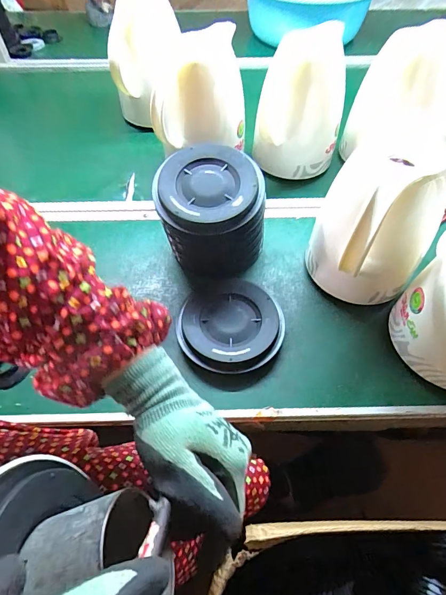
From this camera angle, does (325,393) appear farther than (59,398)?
Yes

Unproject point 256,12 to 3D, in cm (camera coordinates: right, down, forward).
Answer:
(7.4, -62.2, 79.9)

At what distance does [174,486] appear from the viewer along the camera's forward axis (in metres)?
0.25

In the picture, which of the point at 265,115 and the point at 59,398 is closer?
the point at 59,398

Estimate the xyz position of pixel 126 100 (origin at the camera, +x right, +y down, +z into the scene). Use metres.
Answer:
(-0.184, -0.374, 0.697)

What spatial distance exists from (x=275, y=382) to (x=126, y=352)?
0.24 meters

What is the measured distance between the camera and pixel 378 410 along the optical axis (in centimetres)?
45.1

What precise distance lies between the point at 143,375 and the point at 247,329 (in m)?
0.22

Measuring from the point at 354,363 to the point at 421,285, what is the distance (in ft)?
0.43

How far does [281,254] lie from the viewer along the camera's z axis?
23.55 inches

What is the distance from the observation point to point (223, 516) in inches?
9.55

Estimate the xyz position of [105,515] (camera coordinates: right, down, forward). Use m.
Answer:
(-0.065, 0.120, 0.202)

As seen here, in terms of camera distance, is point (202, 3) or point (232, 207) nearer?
point (232, 207)

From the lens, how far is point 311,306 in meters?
0.54

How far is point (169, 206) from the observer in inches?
17.99

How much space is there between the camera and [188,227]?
463 mm

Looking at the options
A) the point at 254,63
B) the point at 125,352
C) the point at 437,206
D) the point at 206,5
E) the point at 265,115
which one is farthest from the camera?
the point at 206,5

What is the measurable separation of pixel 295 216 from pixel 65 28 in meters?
0.74

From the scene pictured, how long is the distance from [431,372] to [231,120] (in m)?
0.55

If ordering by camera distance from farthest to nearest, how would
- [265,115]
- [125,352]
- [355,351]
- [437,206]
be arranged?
[265,115] > [355,351] > [437,206] > [125,352]

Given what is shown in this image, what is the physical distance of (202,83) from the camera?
0.58 meters

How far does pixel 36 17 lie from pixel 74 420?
3.113 feet

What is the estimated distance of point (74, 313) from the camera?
267 mm
